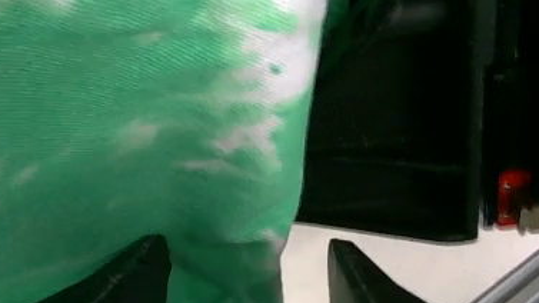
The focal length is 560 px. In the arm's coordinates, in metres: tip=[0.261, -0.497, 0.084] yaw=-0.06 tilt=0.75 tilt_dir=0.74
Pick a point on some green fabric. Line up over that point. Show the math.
Green fabric: pixel (67, 43)
Where the gripper would land: (244, 251)
Error right in the picture ≈ -0.042 m
Error up in the picture ≈ 0.058 m
Picture right, in the arm's axes = (cos(yaw), sin(yaw)) = (cos(-0.06), sin(-0.06)) = (0.998, -0.060)
Picture up, in the arm's axes = (-sin(yaw), cos(yaw)) = (0.060, 0.998)
Move = error right × picture right + error up × picture up = -0.042 × (0.998, -0.060) + 0.058 × (0.060, 0.998) = (-0.038, 0.060) m
New position = tip + move = (0.261, -0.497) + (-0.038, 0.060) = (0.223, -0.437) m
Length of the move = √((-0.038)² + 0.060²) = 0.071 m
Lined up before moving (within 0.02 m)? 0.071 ≥ 0.02, so no
